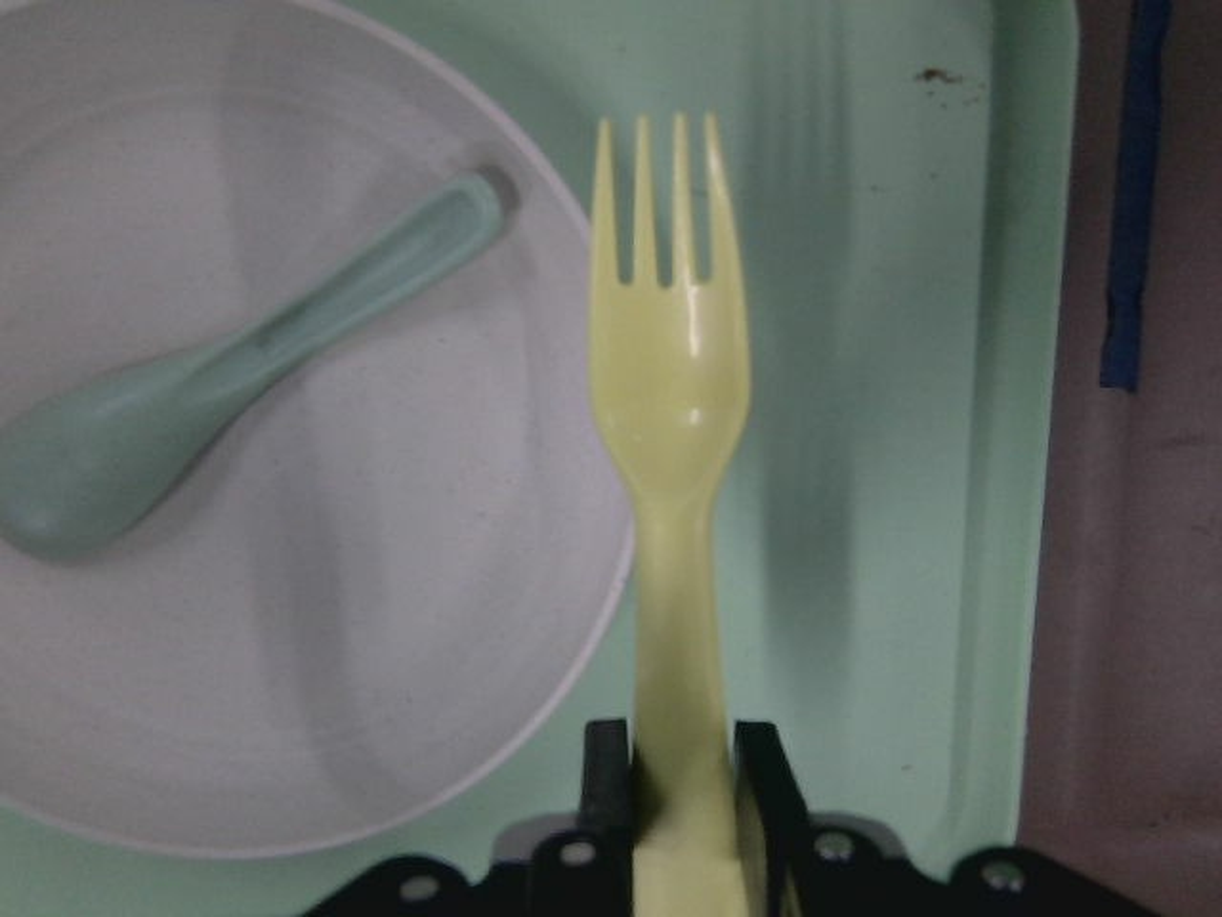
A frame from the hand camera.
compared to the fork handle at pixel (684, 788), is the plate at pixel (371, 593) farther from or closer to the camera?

Farther

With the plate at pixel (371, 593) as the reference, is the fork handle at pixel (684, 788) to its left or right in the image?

Right

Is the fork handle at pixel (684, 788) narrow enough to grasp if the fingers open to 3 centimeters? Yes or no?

Yes

